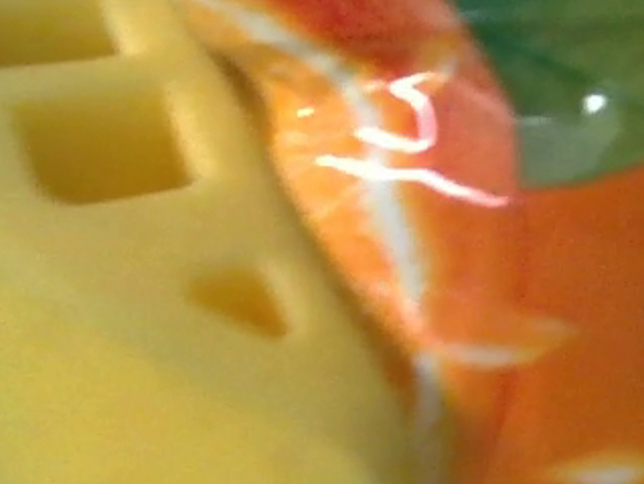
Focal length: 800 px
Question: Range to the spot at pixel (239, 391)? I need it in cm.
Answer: That's 4.4 centimeters.

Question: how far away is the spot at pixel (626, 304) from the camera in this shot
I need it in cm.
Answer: Close to 4.1 centimeters.

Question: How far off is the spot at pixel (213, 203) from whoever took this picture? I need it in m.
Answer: About 0.051 meters from the camera.

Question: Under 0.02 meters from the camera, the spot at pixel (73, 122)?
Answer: no

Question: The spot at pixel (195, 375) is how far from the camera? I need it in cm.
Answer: It's 4.5 centimeters away.

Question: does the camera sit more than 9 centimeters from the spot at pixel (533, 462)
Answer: no

